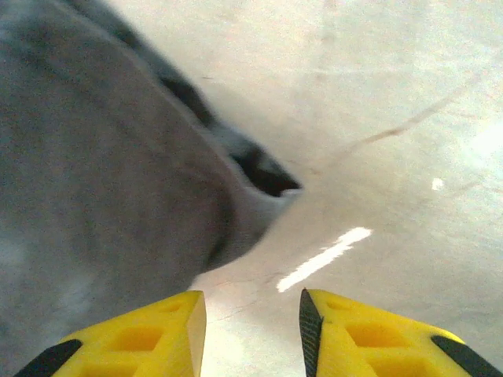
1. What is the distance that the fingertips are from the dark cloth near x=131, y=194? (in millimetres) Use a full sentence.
Measured from the fingertips, the dark cloth near x=131, y=194 is 72 mm away.
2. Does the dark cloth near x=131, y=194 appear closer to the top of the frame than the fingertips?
Yes.
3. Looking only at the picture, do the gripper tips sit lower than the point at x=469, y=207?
Yes.
